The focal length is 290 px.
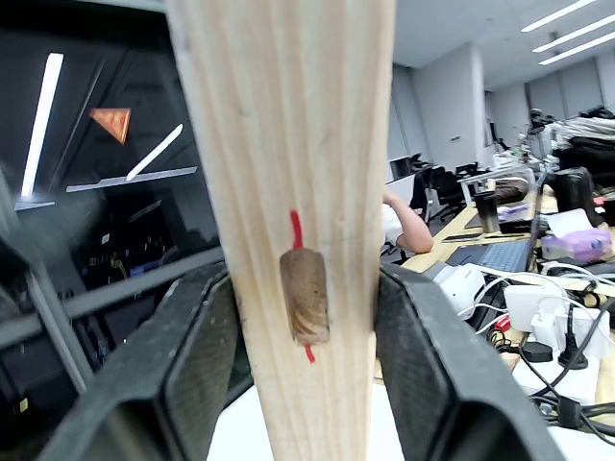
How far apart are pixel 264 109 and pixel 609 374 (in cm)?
61.0

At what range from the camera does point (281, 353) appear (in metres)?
0.091

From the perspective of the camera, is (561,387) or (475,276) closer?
(561,387)

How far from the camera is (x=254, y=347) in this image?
0.293 feet

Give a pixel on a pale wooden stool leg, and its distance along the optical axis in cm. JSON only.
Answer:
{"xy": [288, 144], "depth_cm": 6.5}

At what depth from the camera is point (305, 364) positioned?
0.093 m

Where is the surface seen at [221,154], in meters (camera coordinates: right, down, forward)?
(-0.019, -0.021, 0.066)

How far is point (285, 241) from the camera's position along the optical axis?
7.4 centimetres

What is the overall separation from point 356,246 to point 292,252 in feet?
0.054

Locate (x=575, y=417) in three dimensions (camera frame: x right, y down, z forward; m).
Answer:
(0.326, 0.206, 0.348)

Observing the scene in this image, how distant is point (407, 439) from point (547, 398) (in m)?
0.462

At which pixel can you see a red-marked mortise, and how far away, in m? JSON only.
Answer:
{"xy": [304, 298], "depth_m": 0.082}

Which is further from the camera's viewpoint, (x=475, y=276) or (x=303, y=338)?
(x=475, y=276)

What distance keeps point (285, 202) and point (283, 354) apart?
0.049 m

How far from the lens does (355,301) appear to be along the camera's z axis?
3.24 inches

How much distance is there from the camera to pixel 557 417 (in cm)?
36.4

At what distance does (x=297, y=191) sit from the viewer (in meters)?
0.069

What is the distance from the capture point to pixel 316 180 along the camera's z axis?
2.70 inches
